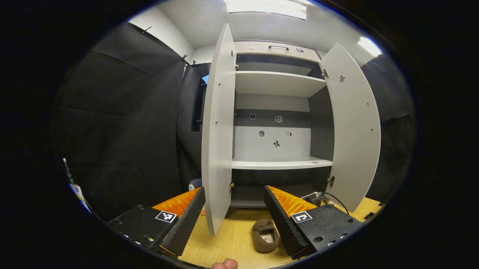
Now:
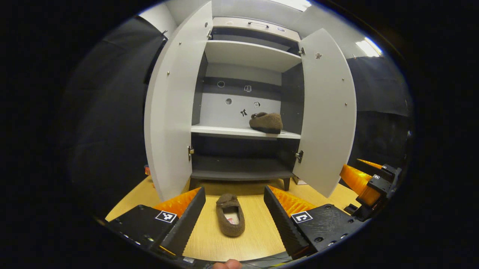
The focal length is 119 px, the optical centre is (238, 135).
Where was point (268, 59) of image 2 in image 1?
[294, 87]
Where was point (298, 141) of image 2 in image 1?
[329, 167]
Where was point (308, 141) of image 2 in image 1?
[338, 166]
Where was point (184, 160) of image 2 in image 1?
[226, 192]
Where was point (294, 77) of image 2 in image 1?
[321, 102]
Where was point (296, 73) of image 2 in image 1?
[322, 98]
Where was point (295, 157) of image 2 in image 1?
[327, 182]
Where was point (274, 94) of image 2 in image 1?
[303, 122]
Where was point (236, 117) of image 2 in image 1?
[270, 150]
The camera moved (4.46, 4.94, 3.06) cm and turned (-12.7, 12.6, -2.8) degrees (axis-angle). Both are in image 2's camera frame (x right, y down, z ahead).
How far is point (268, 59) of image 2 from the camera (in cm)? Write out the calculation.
Match in image 1: (294, 87)
Lens distortion: too large to triangulate
Depth ≈ 48.3 cm
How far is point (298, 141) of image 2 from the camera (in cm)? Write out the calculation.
Match in image 1: (329, 167)
Lens distortion: too large to triangulate
Depth ≈ 47.1 cm
